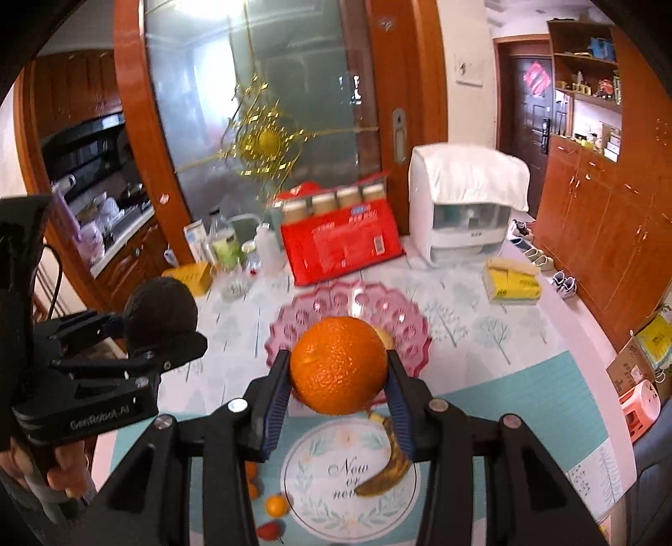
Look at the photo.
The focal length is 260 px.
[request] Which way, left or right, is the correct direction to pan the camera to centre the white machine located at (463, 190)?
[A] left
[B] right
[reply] B
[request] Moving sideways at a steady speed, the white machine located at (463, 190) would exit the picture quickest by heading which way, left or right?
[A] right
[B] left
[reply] A
